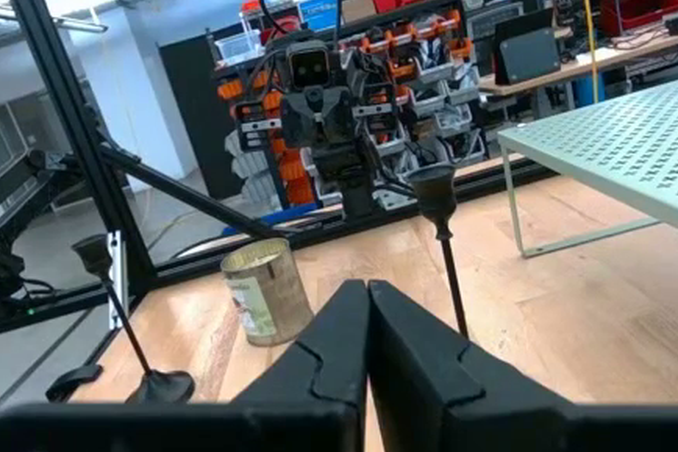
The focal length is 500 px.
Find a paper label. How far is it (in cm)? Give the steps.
Location: (246, 293)
Edge pixels: (240, 279), (263, 335)
Apparent size = √((263 − 240)² + (335 − 279)²) = 61 px
Actual size ≈ 6.4 cm
Distance = focal length × actual size ÷ apparent size = 500 × 6.4 ÷ 61 = 52.5 cm
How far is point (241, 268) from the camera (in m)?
0.50
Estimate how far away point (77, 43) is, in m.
4.09
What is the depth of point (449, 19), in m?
2.13
